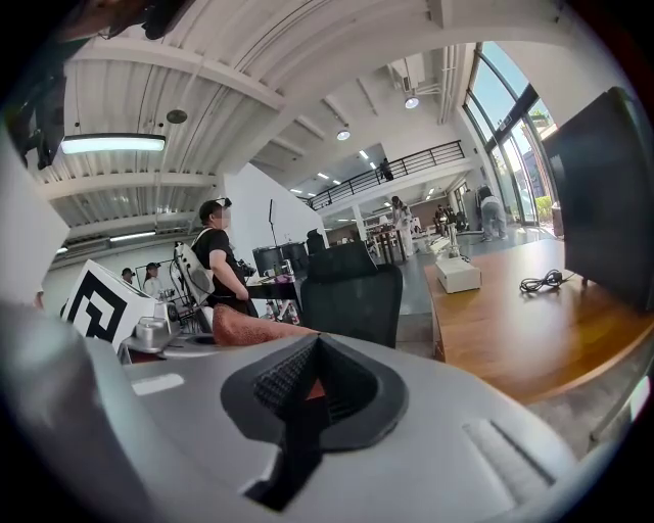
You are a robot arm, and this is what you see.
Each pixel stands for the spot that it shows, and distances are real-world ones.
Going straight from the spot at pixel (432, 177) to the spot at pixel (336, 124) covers 14 ft.
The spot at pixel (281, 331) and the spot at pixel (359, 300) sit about 2 ft from each other.
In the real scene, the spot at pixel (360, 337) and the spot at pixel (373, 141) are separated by 23 ft, point to point.
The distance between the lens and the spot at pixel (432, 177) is 15 ft.
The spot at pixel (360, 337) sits 2 ft from the camera.
